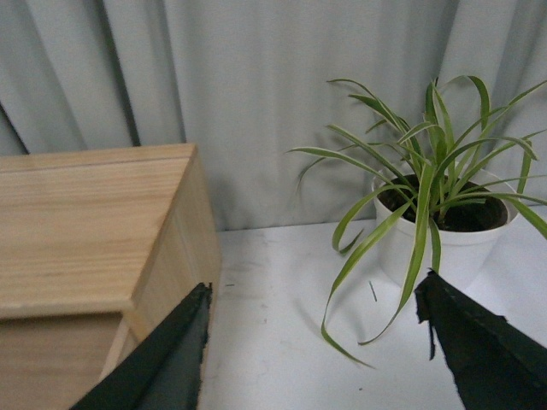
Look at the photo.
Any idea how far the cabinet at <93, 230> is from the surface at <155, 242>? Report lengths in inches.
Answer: About 2.5 inches
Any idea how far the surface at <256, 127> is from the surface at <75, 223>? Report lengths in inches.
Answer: About 10.7 inches
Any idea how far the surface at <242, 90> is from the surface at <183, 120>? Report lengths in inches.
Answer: About 3.5 inches
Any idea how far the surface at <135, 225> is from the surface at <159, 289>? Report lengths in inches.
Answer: About 2.5 inches
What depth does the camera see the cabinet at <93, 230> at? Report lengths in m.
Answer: About 0.293 metres
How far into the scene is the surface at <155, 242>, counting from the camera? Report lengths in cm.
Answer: About 27.4 centimetres
